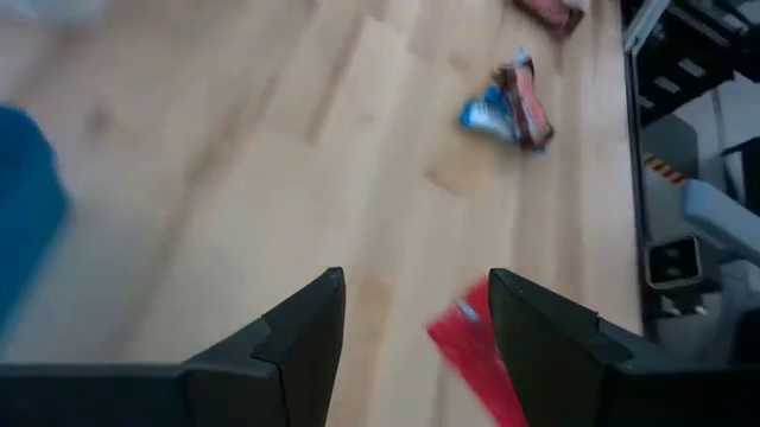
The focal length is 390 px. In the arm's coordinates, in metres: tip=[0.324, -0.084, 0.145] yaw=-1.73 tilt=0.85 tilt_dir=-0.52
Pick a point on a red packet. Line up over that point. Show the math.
Red packet: at (460, 331)
Spot straight below the gripper: (309, 342)
Offset right in the picture ≈ 0.102 m
Offset up in the picture ≈ 0.011 m
Picture right, in the arm's axes = (cos(yaw), sin(yaw)) = (cos(-1.73), sin(-1.73)) = (-0.159, -0.987)
Picture up, in the arm's axes = (-sin(yaw), cos(yaw)) = (0.987, -0.159)
Move = offset right × picture right + offset up × picture up = 0.102 × (-0.159, -0.987) + 0.011 × (0.987, -0.159) = (-0.005, -0.102) m
New position = tip + move = (0.324, -0.084) + (-0.005, -0.102) = (0.319, -0.186) m
Length of the move = √((-0.005)² + (-0.102)²) = 0.102 m
Already lined up (within 0.02 m)? 0.102 ≥ 0.02, so no
